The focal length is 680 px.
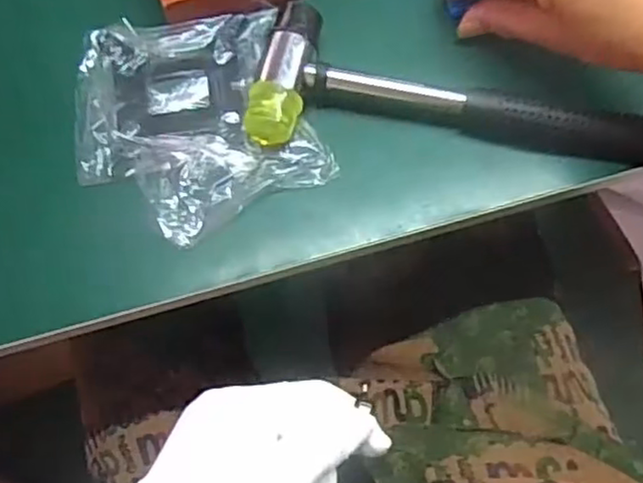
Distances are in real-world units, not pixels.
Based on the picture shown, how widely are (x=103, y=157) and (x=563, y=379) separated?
357 mm

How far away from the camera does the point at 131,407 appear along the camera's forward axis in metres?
0.543

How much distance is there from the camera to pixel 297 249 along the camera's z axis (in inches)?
14.52

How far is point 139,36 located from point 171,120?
0.189ft

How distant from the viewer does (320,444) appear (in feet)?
1.015

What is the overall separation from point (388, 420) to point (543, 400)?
10.8cm

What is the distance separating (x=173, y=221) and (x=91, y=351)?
8.58 inches

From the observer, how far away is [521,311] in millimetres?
518

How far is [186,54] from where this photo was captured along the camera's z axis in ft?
1.329

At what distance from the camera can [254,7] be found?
41.0cm

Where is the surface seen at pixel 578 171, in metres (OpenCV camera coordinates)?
(0.138, -0.035, 0.383)

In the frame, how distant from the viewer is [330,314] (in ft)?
2.054

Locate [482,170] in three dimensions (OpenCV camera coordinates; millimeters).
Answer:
(87, -37, 387)

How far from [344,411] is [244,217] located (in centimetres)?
12.0

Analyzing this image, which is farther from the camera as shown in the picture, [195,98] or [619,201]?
[619,201]

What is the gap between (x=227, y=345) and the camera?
602mm

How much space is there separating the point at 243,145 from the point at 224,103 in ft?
0.096

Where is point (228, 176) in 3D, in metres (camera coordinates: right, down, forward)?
(-0.052, -0.035, 0.381)

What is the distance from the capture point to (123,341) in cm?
53.4
